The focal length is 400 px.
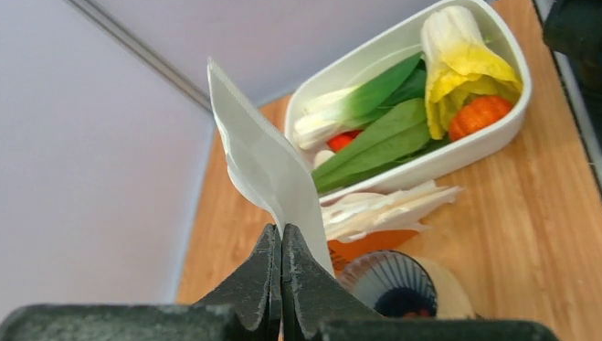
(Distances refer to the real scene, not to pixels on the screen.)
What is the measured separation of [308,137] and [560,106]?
1.165 ft

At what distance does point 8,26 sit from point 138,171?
338 millimetres

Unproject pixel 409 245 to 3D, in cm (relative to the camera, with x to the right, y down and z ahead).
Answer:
(14.8, 10.3, 54.2)

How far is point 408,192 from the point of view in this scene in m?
0.471

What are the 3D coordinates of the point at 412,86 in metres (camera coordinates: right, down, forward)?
(0.164, -0.124, 0.595)

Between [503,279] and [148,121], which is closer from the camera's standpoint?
[503,279]

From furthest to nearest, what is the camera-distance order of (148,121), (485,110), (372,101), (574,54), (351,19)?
(148,121) → (351,19) → (372,101) → (485,110) → (574,54)

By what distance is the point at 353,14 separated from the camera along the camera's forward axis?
796 millimetres

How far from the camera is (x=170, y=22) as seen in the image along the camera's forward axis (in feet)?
2.756

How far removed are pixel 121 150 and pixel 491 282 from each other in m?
0.705

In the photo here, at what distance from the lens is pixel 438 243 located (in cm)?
52.1

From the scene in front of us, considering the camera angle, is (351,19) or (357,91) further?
(351,19)

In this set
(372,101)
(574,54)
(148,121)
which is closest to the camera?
(574,54)

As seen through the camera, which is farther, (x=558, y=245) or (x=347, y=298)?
(x=558, y=245)

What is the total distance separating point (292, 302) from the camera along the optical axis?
8.0 centimetres

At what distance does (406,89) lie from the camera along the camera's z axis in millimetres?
601

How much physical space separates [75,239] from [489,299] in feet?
2.144

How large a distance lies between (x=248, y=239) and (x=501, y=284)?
1.438ft

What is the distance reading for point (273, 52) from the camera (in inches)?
35.01

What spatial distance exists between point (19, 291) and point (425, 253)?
609mm

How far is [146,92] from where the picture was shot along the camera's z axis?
0.895 meters

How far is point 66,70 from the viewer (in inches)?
29.42

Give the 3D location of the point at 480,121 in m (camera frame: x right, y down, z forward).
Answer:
(0.216, -0.059, 0.488)
